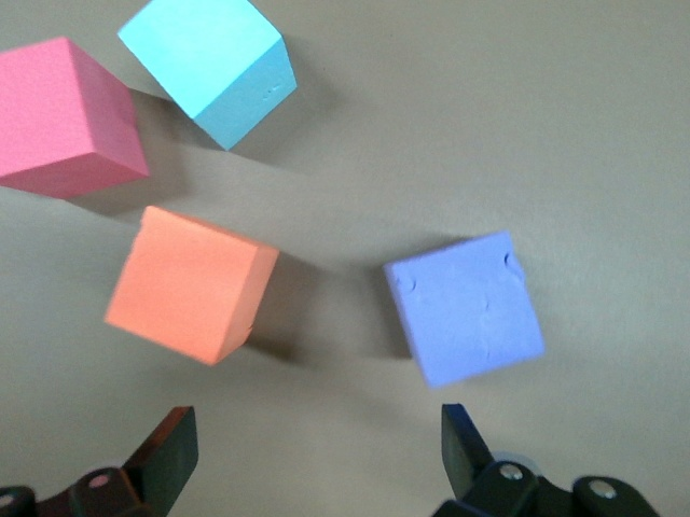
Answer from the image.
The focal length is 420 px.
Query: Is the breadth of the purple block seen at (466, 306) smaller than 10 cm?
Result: Yes.
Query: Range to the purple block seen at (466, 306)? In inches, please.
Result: 8.1 in.
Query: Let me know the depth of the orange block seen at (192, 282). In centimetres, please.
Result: 20.1 cm.
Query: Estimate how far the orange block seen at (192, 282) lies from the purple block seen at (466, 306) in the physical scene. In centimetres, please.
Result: 13.4 cm.
